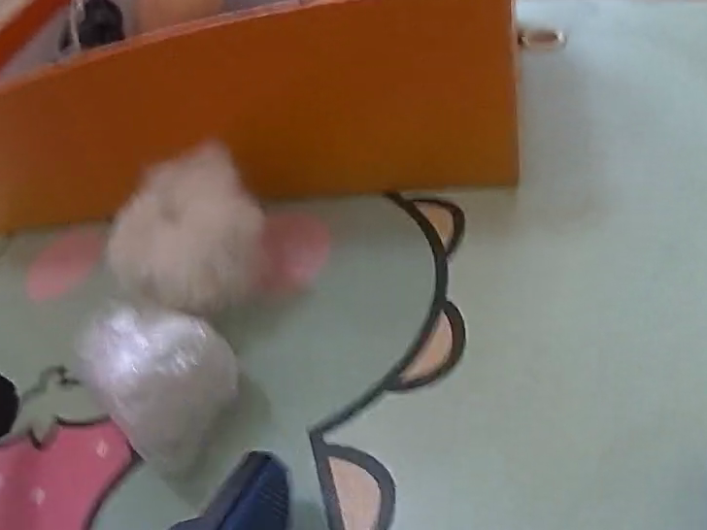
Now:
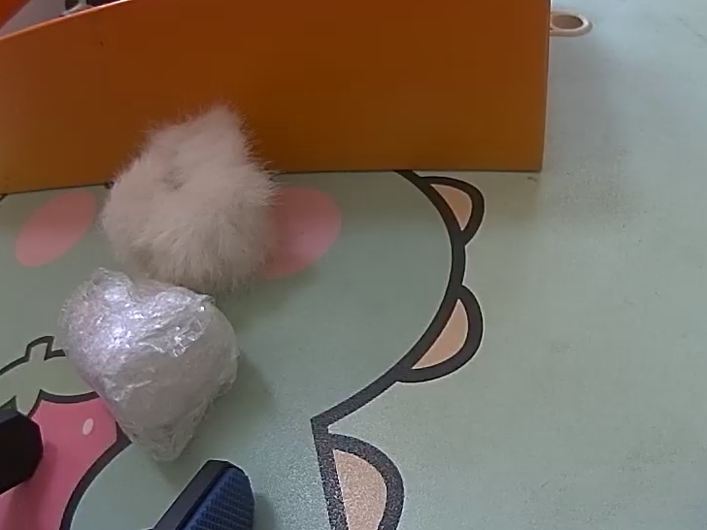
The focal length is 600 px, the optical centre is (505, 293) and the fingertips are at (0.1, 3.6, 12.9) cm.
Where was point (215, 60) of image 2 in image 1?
[203, 99]
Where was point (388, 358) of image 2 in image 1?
[378, 370]
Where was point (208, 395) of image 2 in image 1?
[212, 412]
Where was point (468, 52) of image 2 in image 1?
[435, 86]
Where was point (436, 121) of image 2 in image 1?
[415, 145]
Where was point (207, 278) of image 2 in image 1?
[207, 304]
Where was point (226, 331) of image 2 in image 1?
[226, 352]
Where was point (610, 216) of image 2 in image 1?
[587, 223]
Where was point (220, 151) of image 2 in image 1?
[214, 185]
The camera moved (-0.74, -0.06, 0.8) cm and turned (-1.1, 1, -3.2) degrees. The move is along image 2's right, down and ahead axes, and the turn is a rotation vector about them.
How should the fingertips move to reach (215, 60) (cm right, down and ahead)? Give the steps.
Same point in image 1: (203, 99)
Lens distortion: significant, but it mostly cancels in the depth
Corrected for the turn = (203, 99) rotated by (1.1, -1, 3.2) degrees = (200, 67)
Parallax in x = 200 - 215 = -15 px
Pixels from centre = 200 - 505 = -305 px
Depth = (focal length * move right - pixels from centre * move ahead) / parallax = (600 * (-0.74) - (-305) * 0.8) / (-15) = (-444 - (-244)) / (-15) = -200 / (-15) = 13.3 cm
Right of the camera ~ -7.5 cm
Down from the camera ~ -6.0 cm
From the fingertips = (right, down, depth) - fingertips = (-7.5, -6.0, 13.3) - (0.1, 3.6, 12.9) = (-7.6, -9.6, 0.4) cm
If I closed now, would that point be between the fingertips? no
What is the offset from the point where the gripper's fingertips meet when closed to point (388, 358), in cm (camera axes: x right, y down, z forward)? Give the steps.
Same point in image 1: (378, 370)
Lens distortion: small
Corrected for the turn = (378, 370) rotated by (1.1, -1, 3.2) degrees = (364, 351)
Parallax in x = 364 - 388 = -24 px
Pixels from centre = 364 - 505 = -141 px
Depth = (focal length * move right - pixels from centre * move ahead) / parallax = (600 * (-0.74) - (-141) * 0.8) / (-24) = (-444 - (-112.8)) / (-24) = -331.2 / (-24) = 13.8 cm
Right of the camera = (x - centre x) * depth / focal length = (388 - 505) * 13.8 / 600 = -2.7 cm
Down from the camera = (y - centre y) * depth / focal length = (358 - 293) * 13.8 / 600 = 1.5 cm
From the fingertips = (right, down, depth) - fingertips = (-2.7, 1.5, 13.8) - (0.1, 3.6, 12.9) = (-2.8, -2.1, 0.9) cm
If I closed now, would that point be between the fingertips? no
